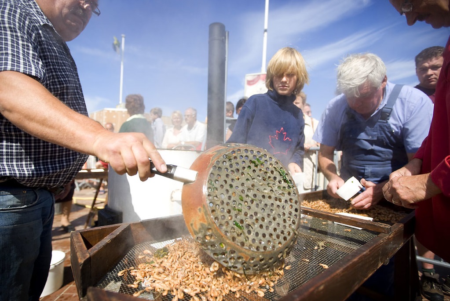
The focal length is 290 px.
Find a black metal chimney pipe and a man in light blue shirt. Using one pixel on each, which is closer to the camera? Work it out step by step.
Black metal chimney pipe: pixel (216, 85), depth ≈ 221.6 cm
Man in light blue shirt: pixel (371, 127), depth ≈ 144.8 cm
Depths: 144.8 < 221.6
Answer: man in light blue shirt
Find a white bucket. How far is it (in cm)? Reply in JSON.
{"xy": [55, 273], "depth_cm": 153.2}
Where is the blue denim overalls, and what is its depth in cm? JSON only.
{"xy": [371, 145], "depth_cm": 145.4}
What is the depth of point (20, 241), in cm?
90.0
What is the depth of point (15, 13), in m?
0.85
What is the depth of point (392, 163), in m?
1.45
